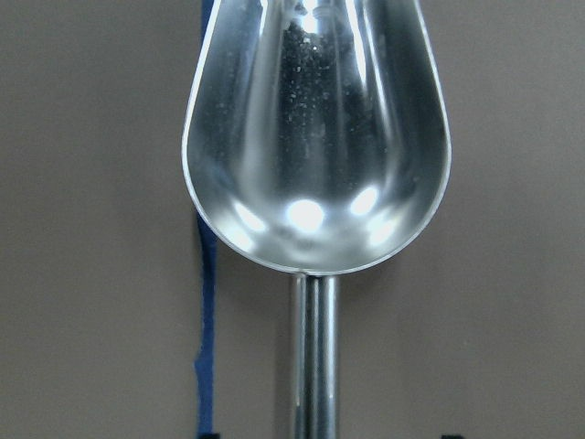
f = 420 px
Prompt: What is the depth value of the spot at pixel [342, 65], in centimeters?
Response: 19.0 cm from the camera.

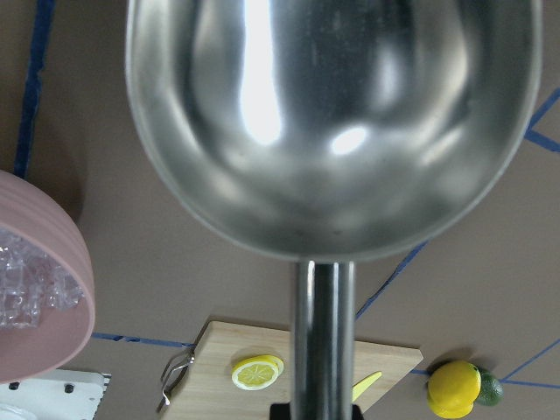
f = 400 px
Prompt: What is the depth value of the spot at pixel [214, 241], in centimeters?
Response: 40.3 cm from the camera.

